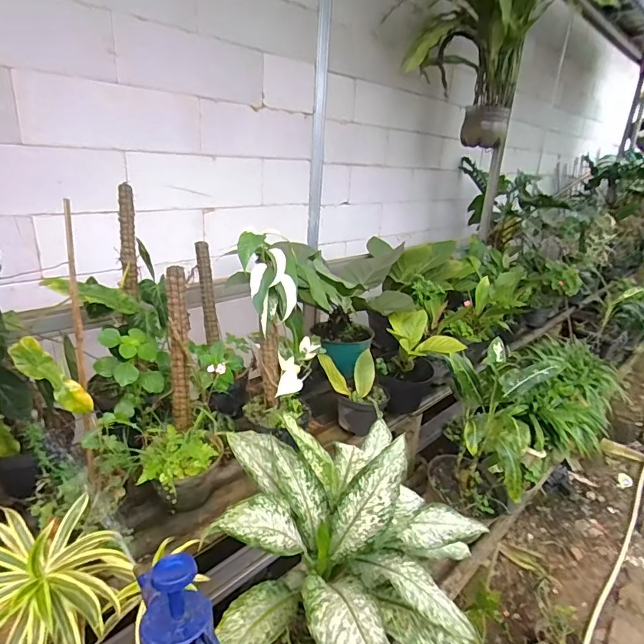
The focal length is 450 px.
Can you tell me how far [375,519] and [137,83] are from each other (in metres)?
1.539

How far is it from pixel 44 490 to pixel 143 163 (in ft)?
3.713

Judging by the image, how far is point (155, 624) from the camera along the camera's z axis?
34.5 centimetres

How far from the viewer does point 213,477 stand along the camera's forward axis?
101.9cm

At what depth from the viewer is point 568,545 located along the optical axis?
2047mm

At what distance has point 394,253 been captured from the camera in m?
1.778

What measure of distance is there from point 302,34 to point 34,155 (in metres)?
1.244

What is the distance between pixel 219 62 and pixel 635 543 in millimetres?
2731

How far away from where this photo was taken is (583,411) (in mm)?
1800

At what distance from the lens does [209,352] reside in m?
1.214

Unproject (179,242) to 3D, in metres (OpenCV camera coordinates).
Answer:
(-0.566, -0.313, 1.774)

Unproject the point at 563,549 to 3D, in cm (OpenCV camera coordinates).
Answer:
(109.1, 102.9, 202.1)

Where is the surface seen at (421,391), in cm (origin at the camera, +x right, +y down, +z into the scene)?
(34.3, 23.7, 153.3)

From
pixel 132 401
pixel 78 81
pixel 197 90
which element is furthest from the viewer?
pixel 197 90

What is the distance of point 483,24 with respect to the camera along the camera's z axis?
2200mm

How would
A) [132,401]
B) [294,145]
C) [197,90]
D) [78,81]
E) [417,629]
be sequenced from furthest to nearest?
1. [294,145]
2. [197,90]
3. [78,81]
4. [132,401]
5. [417,629]

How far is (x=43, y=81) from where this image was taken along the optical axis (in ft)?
4.307

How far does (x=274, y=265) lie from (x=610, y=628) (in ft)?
5.939

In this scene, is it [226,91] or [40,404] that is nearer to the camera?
[40,404]

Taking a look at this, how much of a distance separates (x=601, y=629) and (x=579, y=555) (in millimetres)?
411

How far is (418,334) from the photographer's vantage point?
1473mm

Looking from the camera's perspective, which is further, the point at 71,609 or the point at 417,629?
the point at 417,629

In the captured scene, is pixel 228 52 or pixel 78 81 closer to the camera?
pixel 78 81
